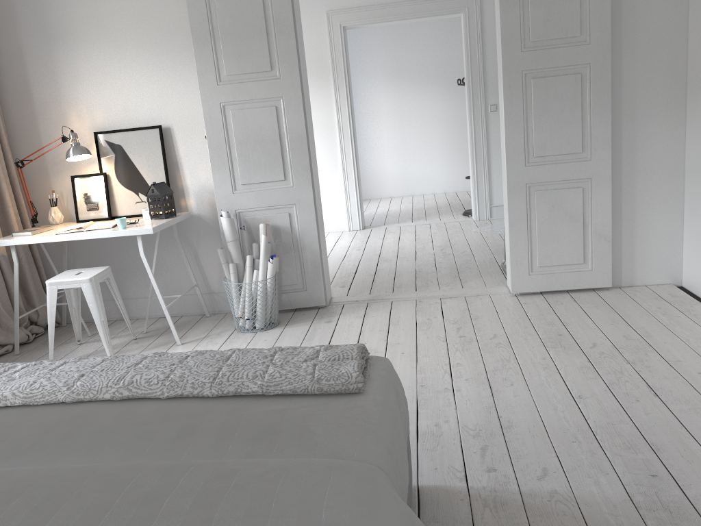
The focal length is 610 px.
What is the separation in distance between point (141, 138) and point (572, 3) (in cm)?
295

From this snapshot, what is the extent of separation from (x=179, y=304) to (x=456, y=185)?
6.30 m

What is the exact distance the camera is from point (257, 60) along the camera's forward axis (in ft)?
13.0

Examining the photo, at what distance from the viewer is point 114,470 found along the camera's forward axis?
1.32 metres

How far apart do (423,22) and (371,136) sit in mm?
1887

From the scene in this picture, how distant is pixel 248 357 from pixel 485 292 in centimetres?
276

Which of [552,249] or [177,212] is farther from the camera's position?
[177,212]

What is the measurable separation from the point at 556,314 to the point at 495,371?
0.95 meters

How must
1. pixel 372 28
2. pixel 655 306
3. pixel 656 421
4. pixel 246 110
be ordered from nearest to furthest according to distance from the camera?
pixel 656 421 < pixel 655 306 < pixel 246 110 < pixel 372 28

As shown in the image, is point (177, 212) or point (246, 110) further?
point (177, 212)

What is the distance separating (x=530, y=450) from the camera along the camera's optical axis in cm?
232

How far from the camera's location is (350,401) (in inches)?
66.0

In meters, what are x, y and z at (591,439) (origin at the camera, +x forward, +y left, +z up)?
(2.35, -0.93, -0.69)

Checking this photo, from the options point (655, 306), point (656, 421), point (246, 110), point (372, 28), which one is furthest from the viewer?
point (372, 28)

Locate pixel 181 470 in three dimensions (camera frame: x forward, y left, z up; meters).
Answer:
(1.31, 0.37, -0.45)

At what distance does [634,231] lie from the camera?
4073 mm

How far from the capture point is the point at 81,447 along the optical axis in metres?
1.53

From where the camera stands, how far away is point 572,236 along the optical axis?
4.05 m

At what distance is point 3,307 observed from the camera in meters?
4.10

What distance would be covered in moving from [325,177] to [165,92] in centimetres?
323

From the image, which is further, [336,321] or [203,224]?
[203,224]

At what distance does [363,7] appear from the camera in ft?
22.2

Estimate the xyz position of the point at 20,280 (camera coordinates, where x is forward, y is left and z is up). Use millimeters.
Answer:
(4315, 2348, -139)
